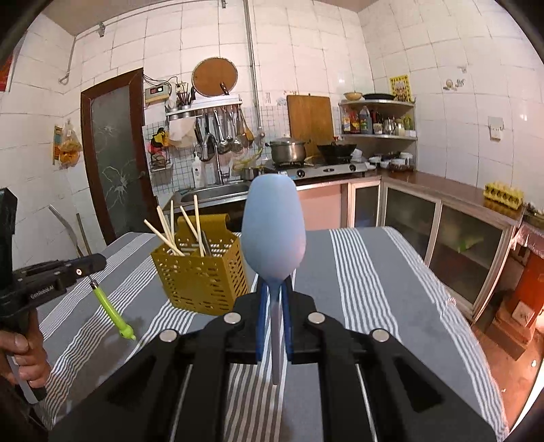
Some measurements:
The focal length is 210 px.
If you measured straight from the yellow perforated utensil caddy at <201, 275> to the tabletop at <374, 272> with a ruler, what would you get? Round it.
Approx. 0.3 m
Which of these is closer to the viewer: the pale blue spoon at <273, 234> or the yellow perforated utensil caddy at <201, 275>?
The pale blue spoon
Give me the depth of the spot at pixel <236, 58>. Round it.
Approx. 1.3 m
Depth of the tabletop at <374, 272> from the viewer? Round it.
Approx. 0.4 m
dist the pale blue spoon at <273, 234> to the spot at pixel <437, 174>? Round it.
Approx. 1.9 m
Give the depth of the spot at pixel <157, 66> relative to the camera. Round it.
Approx. 1.1 m
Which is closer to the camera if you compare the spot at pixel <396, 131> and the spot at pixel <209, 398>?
The spot at pixel <209, 398>
